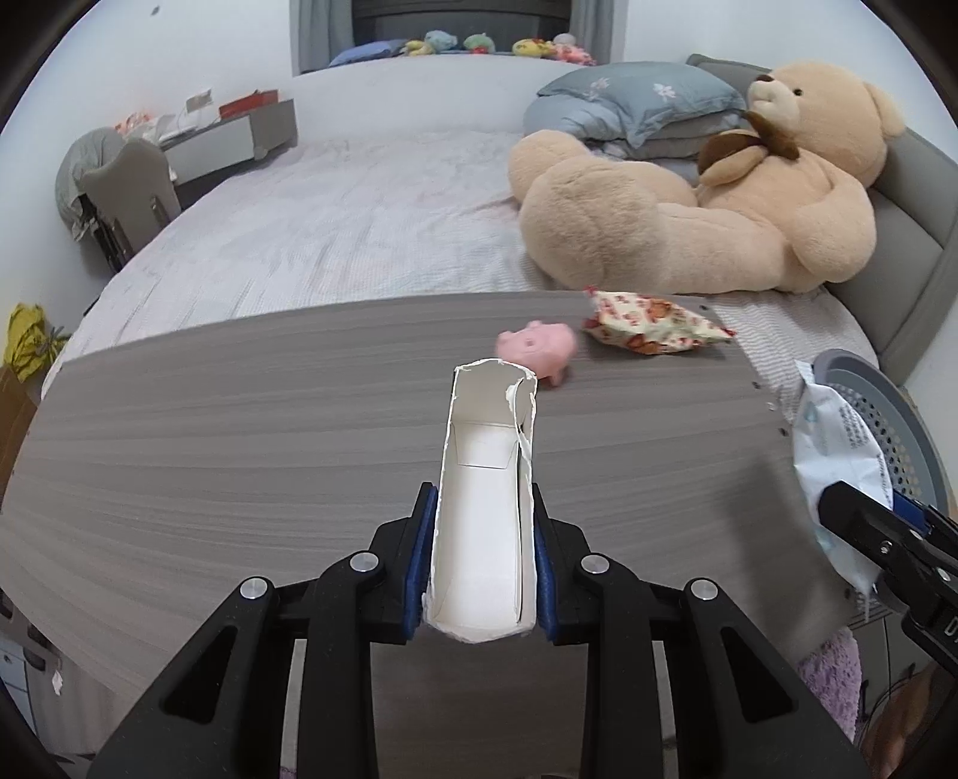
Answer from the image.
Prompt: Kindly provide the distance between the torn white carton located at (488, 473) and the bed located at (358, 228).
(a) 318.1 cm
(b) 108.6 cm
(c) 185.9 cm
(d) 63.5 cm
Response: d

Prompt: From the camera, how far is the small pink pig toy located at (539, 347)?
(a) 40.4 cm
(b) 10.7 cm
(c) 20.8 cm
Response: c

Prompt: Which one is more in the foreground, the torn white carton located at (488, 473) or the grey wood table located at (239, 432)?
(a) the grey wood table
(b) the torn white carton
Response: b

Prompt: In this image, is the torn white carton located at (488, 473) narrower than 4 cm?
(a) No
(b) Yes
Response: b

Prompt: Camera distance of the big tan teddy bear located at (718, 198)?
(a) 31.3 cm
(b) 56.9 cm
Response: b

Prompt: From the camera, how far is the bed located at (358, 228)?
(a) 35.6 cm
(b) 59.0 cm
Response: b

